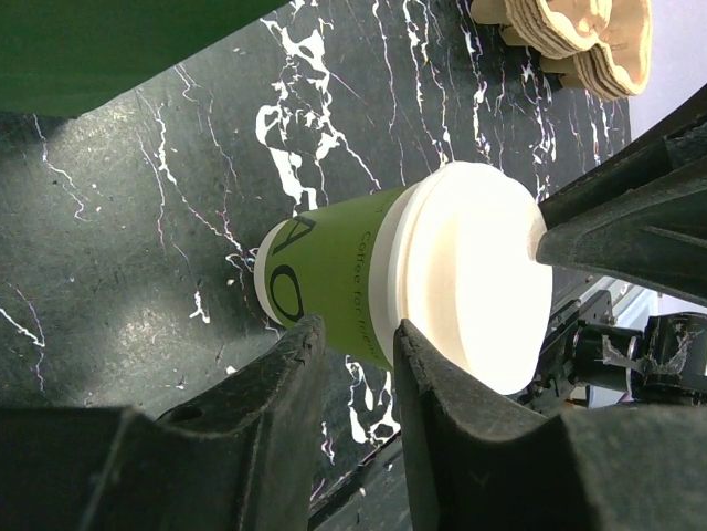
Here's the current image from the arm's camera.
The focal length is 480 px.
lateral delta fingertips to the white lid seen at column 478, row 282
right by 4.1 centimetres
Along the gripper's pointing direction, would the white lid seen at column 478, row 282 lie beyond a 3 centimetres advance? Return a boolean.
false
